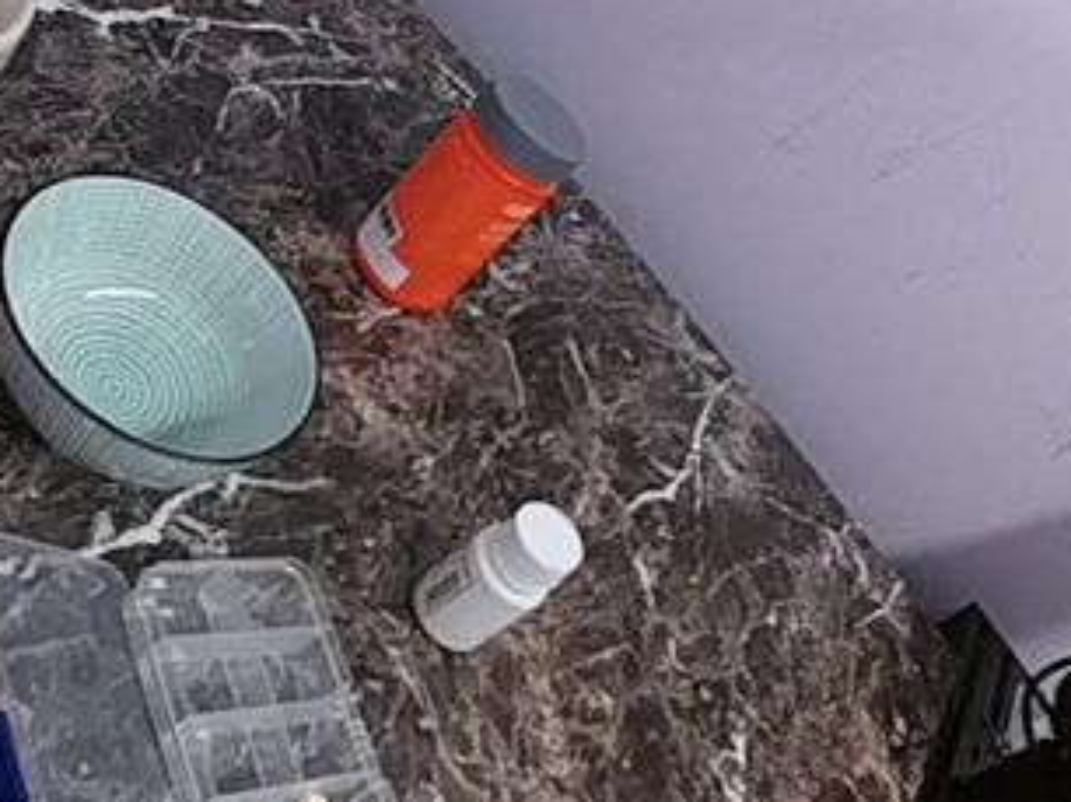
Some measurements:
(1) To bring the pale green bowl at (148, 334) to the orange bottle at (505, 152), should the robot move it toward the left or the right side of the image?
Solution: right
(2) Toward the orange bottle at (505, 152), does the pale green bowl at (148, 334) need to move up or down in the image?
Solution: up
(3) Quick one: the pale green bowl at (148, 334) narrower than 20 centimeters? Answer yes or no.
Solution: yes
